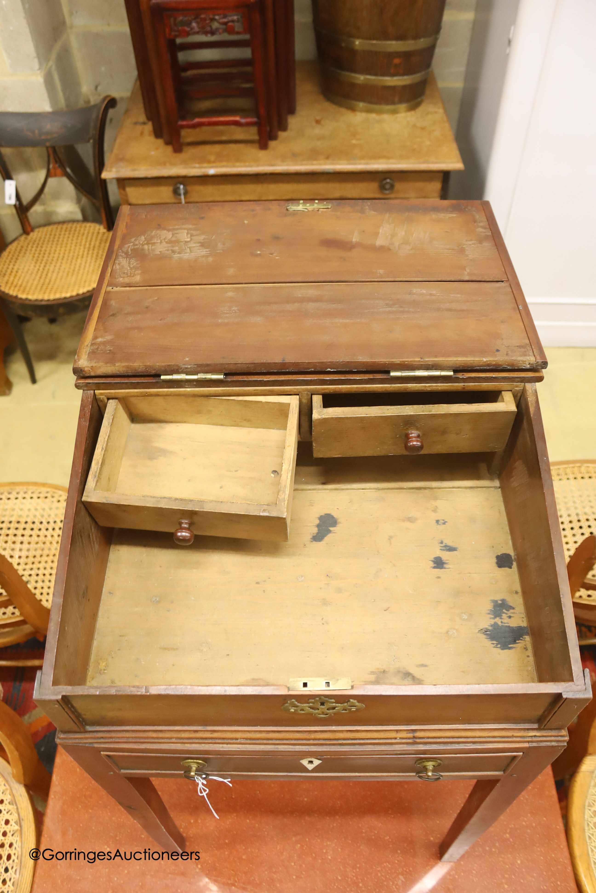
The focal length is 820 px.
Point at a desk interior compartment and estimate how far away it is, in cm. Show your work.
Location: (334, 598)
Edges: (59, 637), (563, 566)
Size in pixels = √((563 − 59)² + (637 − 566)²) = 509 px
Actual size ≈ 65.5 cm
Depth = focal length × actual size / size in pixels = 820 × 65.5 / 509 = 105.5 cm
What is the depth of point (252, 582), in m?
1.087
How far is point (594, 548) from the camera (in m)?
1.138
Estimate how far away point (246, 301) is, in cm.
113.4
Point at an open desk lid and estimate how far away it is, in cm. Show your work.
Location: (306, 292)
Edges: (95, 292), (517, 288)
Size in pixels = √((517 − 95)² + (292 − 288)²) = 422 px
Actual size ≈ 58.8 cm
Depth = focal length × actual size / size in pixels = 820 × 58.8 / 422 = 114.3 cm
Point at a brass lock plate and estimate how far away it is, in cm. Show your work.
Location: (320, 684)
Edges: (288, 685), (351, 683)
Size in pixels = √((351 − 288)² + (685 − 683)²) = 63 px
Actual size ≈ 6.7 cm
Depth = focal length × actual size / size in pixels = 820 × 6.7 / 63 = 87.2 cm
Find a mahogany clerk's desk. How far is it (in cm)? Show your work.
Location: (313, 509)
Edges: (295, 205), (322, 795)
Size in pixels = √((322 − 295)² + (795 − 205)²) = 591 px
Actual size ≈ 77.4 cm
Depth = focal length × actual size / size in pixels = 820 × 77.4 / 591 = 107.4 cm
